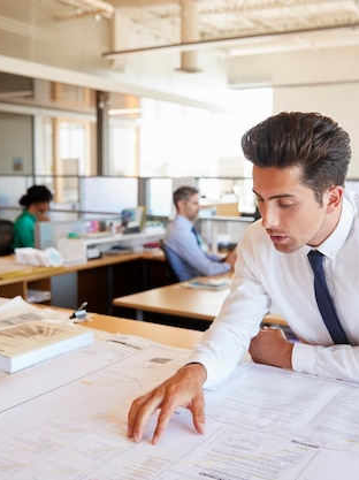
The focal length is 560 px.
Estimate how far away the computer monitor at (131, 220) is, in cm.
498.8
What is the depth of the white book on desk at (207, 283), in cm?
356.2
